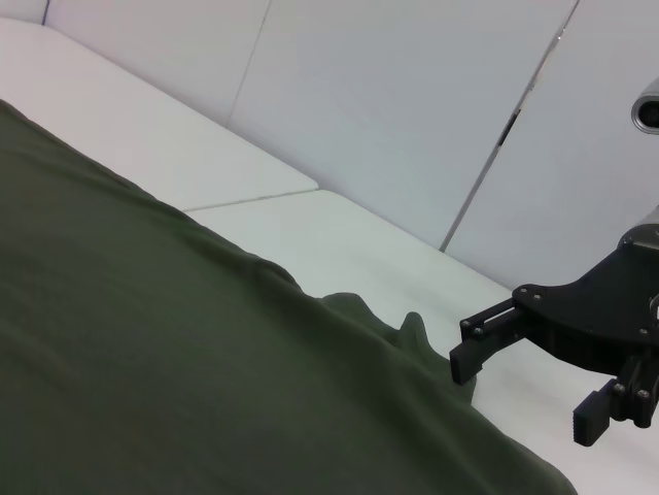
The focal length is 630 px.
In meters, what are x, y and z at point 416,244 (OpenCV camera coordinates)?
(0.125, -0.009, 0.836)

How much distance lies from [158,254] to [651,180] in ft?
1.900

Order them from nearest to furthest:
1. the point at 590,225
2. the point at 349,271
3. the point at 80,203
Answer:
the point at 80,203 < the point at 349,271 < the point at 590,225

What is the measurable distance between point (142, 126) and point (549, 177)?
20.20 inches

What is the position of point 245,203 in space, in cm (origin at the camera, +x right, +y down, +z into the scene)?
(-8.6, -5.4, 70.5)

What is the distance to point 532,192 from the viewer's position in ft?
2.628

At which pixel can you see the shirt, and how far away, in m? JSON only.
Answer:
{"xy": [153, 351], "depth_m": 0.389}

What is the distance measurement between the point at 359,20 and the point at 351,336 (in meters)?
0.515

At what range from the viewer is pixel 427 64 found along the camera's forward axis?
2.678 feet

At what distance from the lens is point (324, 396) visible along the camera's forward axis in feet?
1.374

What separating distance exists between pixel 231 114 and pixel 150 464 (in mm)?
723

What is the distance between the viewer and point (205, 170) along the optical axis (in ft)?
2.443

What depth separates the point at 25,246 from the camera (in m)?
0.433

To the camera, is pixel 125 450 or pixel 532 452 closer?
pixel 125 450

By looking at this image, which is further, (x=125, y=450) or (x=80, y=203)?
(x=80, y=203)

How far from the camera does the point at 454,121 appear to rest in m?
0.819

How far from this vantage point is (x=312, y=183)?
883 mm

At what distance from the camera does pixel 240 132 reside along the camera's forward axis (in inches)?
37.71
